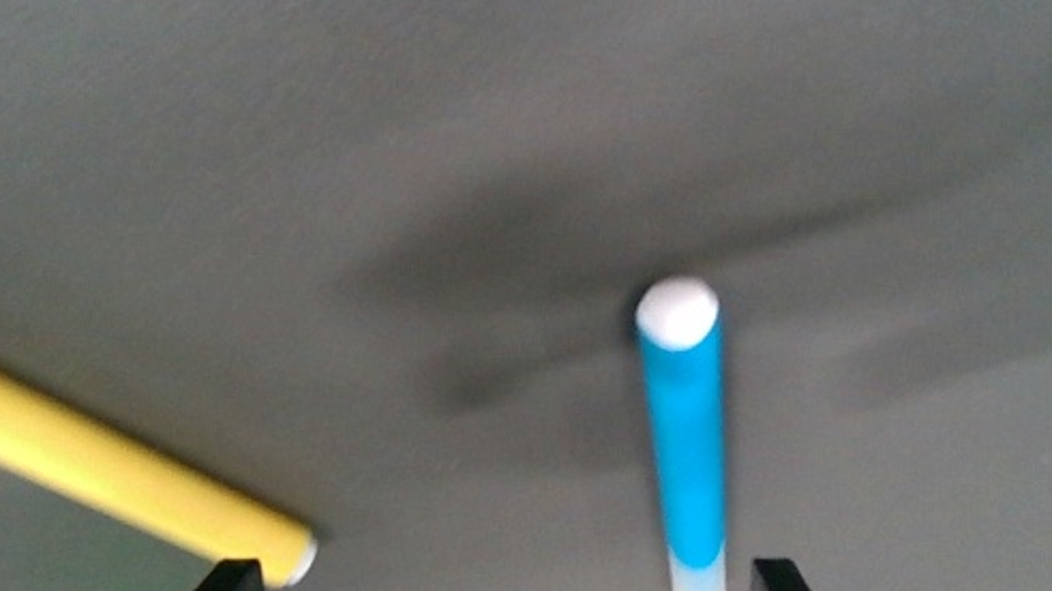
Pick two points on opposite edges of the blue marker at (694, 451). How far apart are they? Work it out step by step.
Real size ≈ 1.4 cm
Edge pixels: (657, 455), (723, 449)
Size in the image = sqrt((723 - 657)^2 + (455 - 449)^2) = 66 px
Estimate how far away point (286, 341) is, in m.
0.171
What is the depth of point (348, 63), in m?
0.126
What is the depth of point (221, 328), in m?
0.168
